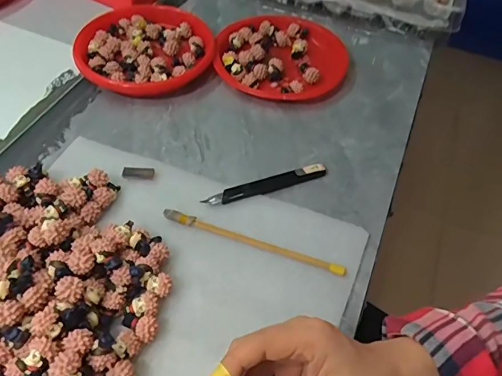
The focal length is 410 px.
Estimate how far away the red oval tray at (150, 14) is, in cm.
56.7
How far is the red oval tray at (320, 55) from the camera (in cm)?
58.0
